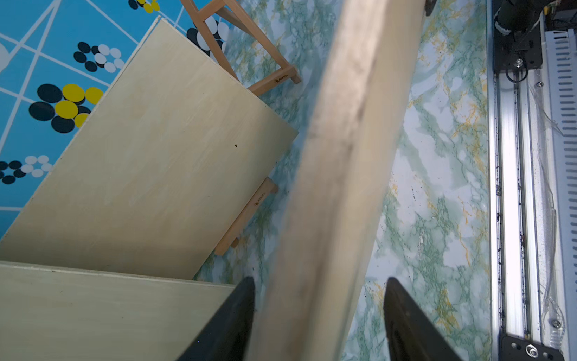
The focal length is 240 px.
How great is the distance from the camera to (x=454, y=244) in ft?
1.257

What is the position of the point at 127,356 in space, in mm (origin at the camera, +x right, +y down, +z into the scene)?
(-254, 261, 439)

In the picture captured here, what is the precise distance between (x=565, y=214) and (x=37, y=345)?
0.772 m

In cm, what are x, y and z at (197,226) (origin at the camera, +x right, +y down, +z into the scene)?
(-19.5, 9.0, 55.1)

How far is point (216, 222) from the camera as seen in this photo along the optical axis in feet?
1.849

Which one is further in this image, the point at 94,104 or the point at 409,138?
the point at 94,104

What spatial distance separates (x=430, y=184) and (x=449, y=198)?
0.123 feet

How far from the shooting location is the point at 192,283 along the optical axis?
0.460 meters

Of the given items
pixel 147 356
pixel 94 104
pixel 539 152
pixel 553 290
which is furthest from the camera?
pixel 94 104

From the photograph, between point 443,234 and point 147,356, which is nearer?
point 443,234

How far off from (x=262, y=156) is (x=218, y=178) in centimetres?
10.0

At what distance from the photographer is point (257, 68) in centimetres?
68.2

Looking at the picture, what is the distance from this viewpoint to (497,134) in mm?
373

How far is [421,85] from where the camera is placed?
446mm

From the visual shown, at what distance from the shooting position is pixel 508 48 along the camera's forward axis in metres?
0.373

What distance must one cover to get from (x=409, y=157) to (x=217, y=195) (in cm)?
40.5

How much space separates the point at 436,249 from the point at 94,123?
585 mm

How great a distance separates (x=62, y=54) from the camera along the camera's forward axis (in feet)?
1.612

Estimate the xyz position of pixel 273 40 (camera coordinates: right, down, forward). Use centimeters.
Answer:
(-4.4, -38.7, 67.3)

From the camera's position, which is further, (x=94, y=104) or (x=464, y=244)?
(x=94, y=104)

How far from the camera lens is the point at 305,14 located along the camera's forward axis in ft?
2.073

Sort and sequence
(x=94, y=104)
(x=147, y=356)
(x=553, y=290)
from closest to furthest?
(x=553, y=290) < (x=147, y=356) < (x=94, y=104)

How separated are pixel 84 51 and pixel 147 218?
0.352 m
